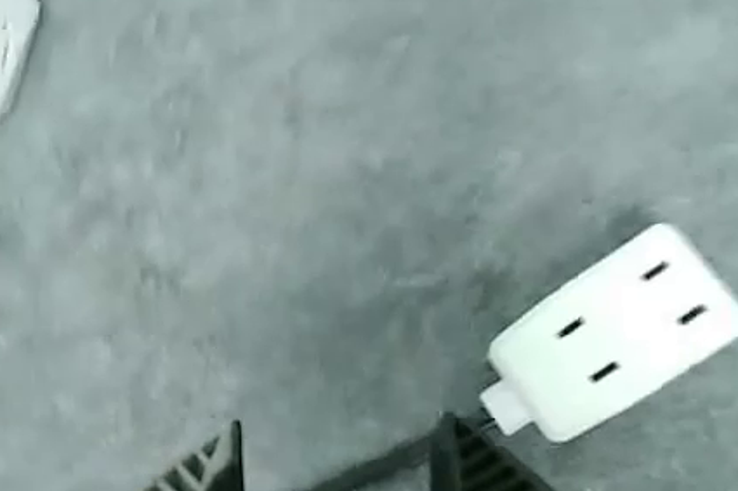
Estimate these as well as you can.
Planning a pinch grasp on the white plug at column 650, row 311: how wide is it in millimetres? Answer in JSON.
Answer:
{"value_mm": 30}
Along whichever side is longest, how long is the white plug at column 650, row 311 in millimetres? Answer in JSON.
Answer:
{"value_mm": 59}
How far is the white plug at column 650, row 311 from me, looking through this camera in millimetres? Answer in JSON.
Answer:
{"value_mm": 176}
